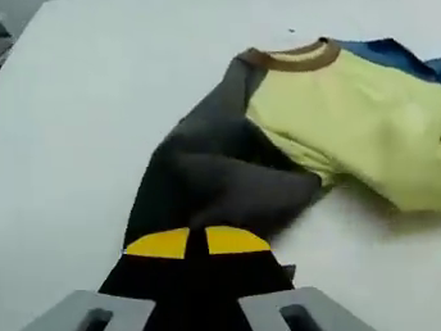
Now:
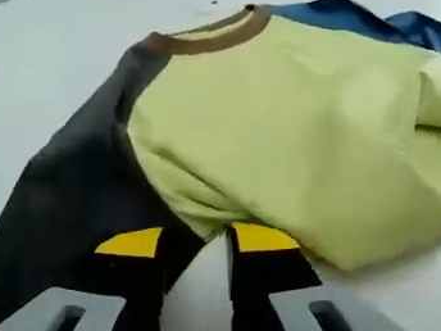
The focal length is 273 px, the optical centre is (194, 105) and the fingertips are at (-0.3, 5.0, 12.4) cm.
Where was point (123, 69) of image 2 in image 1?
[235, 75]
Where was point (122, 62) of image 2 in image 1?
[231, 69]
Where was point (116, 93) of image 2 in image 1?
[231, 92]
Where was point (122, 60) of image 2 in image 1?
[230, 68]
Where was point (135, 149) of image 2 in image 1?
[263, 131]
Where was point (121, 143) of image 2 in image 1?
[249, 125]
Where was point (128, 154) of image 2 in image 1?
[254, 136]
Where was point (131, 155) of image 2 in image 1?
[257, 137]
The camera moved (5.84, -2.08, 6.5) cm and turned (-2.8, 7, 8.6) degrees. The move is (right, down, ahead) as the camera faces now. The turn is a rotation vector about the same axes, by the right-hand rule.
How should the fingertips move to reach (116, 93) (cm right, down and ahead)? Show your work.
In image 1: (231, 92)
Lens distortion: small
Corrected for the turn = (231, 92) rotated by (2.8, -7, -8.6) degrees = (194, 76)
Shift in x = 194 − 116 = 78 px
Pixels from centre = 194 − 194 = 0 px
Depth = (focal length × move right − pixels from centre × move ahead) / shift = (273 × 5.84 − 0 × 6.5) / 78 = (1594.32 − 0) / 78 = 1594.32 / 78 = 20.4 cm
Right of the camera ≈ -6.1 cm
Down from the camera ≈ -0.9 cm
From the fingertips = (right, down, depth) − fingertips = (-6.1, -0.9, 20.4) − (-0.3, 5.0, 12.4) = (-5.8, -5.9, 8.0) cm
If I closed now, would that point be between the fingertips? no
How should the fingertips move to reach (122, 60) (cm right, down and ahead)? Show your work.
In image 1: (230, 68)
Lens distortion: small
Corrected for the turn = (230, 68) rotated by (2.8, -7, -8.6) degrees = (190, 52)
Shift in x = 190 − 122 = 68 px
Pixels from centre = 190 − 194 = -4 px
Depth = (focal length × move right − pixels from centre × move ahead) / shift = (273 × 5.84 − (-4) × 6.5) / 68 = (1594.32 − (-26)) / 68 = 1620.32 / 68 = 23.8 cm
Right of the camera ≈ -6.5 cm
Down from the camera ≈ -4.0 cm
From the fingertips = (right, down, depth) − fingertips = (-6.5, -4.0, 23.8) − (-0.3, 5.0, 12.4) = (-6.2, -9.0, 11.4) cm
If I closed now, would that point be between the fingertips? no
